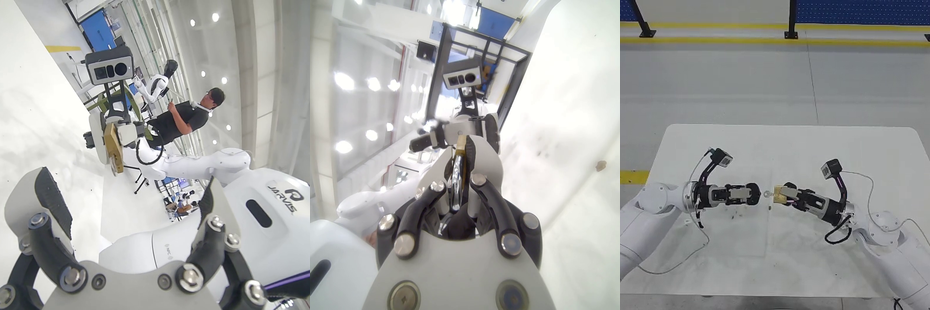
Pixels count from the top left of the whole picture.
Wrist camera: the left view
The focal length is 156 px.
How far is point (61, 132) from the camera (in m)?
0.388
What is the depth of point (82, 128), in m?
0.520
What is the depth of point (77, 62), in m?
3.127
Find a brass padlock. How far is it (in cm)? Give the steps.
Location: (110, 142)
Edges: (108, 125), (121, 172)
Size in the image = √((121 - 108)² + (172 - 125)²) = 49 px
Physical size ≈ 5.1 cm
Distance = focal length × physical size / size in the image = 156 × 5.1 / 49 = 16.2 cm
